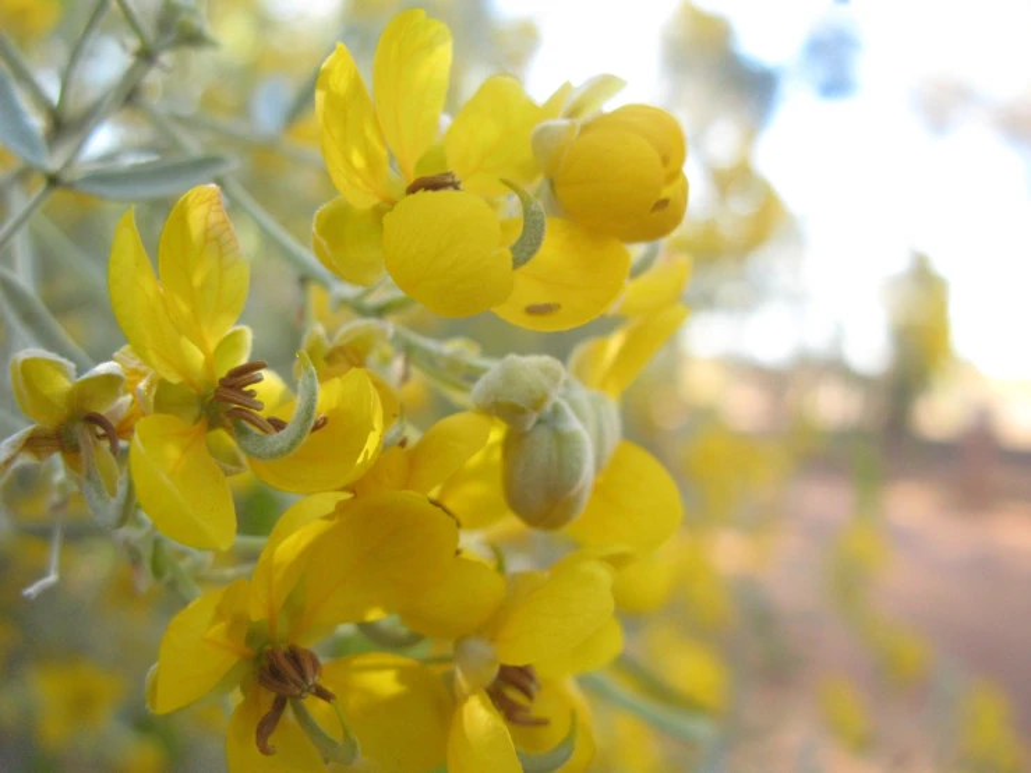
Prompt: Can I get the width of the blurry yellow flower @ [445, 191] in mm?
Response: Close to 23 mm.

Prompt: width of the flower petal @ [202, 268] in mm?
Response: Just about 5 mm.

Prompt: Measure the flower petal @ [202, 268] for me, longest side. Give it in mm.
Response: Roughly 10 mm at its longest.

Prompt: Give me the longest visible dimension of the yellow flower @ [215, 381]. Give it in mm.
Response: Around 20 mm, longest side.

